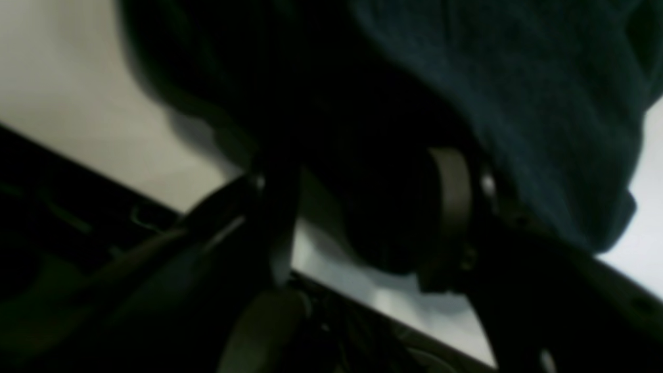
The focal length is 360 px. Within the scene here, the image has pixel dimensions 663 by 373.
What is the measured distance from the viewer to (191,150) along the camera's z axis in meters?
0.127

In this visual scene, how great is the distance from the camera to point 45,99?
4.70 inches

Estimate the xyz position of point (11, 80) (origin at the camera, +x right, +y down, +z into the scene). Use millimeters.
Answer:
(-99, -33, 118)

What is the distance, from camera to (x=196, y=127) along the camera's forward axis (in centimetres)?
12.7

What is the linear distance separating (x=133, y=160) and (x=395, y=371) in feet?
1.322

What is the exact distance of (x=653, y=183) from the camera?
154 millimetres

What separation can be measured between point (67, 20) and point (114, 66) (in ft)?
0.062

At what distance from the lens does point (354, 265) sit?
0.449 feet

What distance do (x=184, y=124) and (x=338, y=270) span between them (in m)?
0.075

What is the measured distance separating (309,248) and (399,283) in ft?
0.129

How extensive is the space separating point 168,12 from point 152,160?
48 mm

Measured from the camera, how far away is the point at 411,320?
14.3 centimetres

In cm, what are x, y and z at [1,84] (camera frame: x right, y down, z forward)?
(-10.1, -3.1, 11.7)

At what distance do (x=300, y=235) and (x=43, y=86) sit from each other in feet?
0.311

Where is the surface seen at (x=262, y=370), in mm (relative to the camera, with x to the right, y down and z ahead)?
(-162, 438, 865)

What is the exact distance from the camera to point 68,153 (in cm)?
12.0

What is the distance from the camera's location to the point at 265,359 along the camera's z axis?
0.866 m

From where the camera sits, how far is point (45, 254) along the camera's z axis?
74.5 cm
